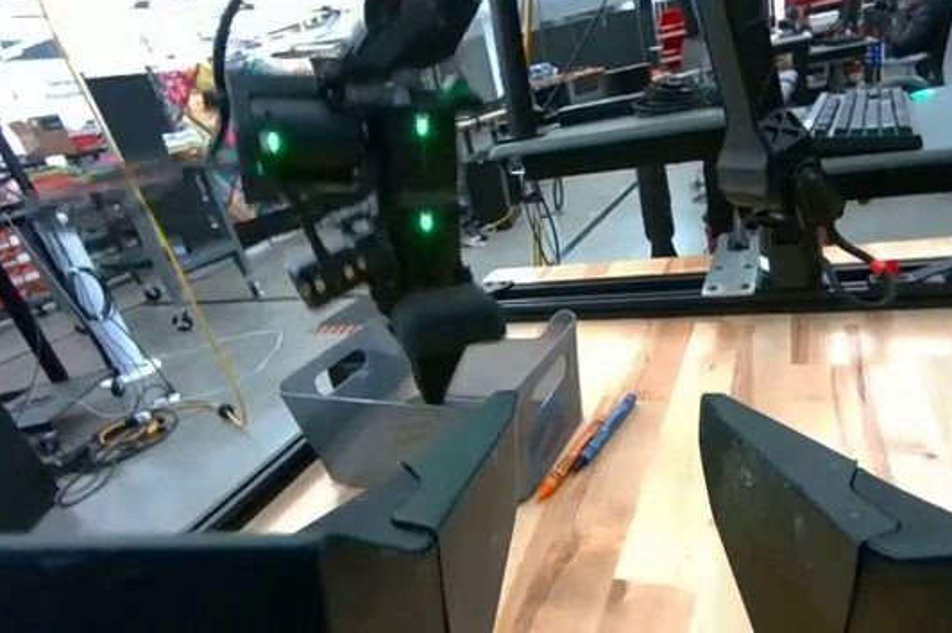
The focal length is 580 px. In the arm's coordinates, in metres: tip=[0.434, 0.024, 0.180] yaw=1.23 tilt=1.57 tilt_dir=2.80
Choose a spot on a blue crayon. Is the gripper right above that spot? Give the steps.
Blue crayon: pixel (623, 408)
Going straight down, the gripper lands: below the image
Error right in the image ≈ 0.011 m
Error up in the image ≈ 0.295 m
Image right, in the arm's axes = (cos(yaw), sin(yaw)) = (cos(1.23), sin(1.23)) = (0.334, 0.942)
Image up, in the arm's axes = (-sin(yaw), cos(yaw)) = (-0.942, 0.334)
Move = error right × image right + error up × image up = 0.011 × (0.334, 0.942) + 0.295 × (-0.942, 0.334) = (-0.274, 0.109) m
Goal = tip + move = (0.434, 0.024) + (-0.274, 0.109) = (0.160, 0.133) m
Length of the move = √((-0.274)² + 0.109²) = 0.295 m
Lined up (within 0.02 m)? 0.295 ≥ 0.02, so no
